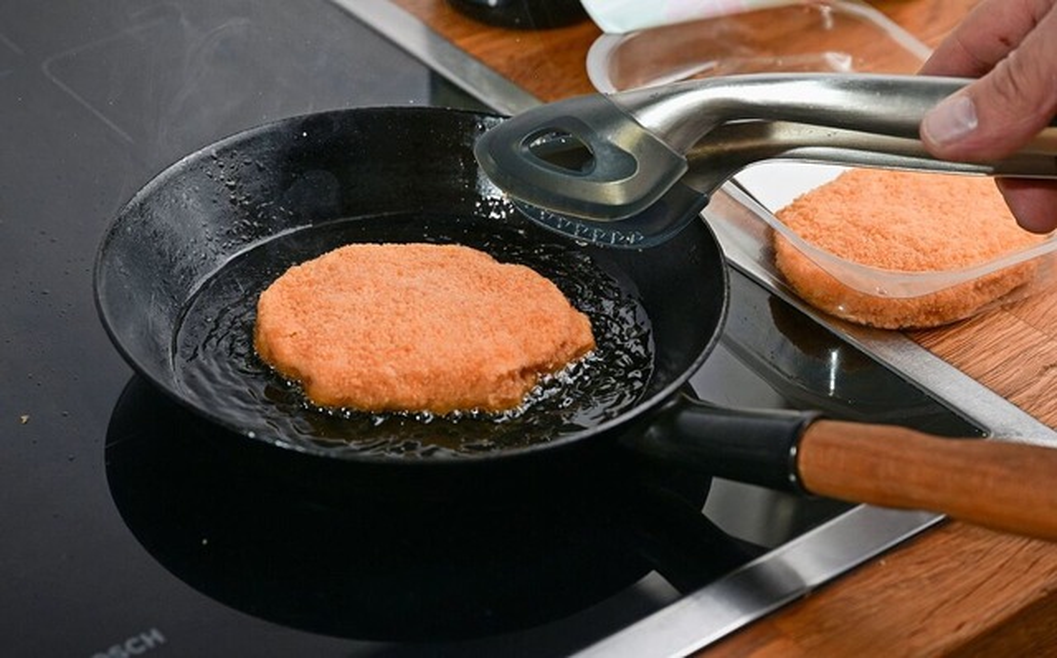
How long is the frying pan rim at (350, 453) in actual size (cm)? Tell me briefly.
End to end, the frying pan rim at (350, 453) spans about 20.3 cm.
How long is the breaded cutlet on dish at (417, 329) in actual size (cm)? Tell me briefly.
End to end, the breaded cutlet on dish at (417, 329) spans about 12.7 cm.
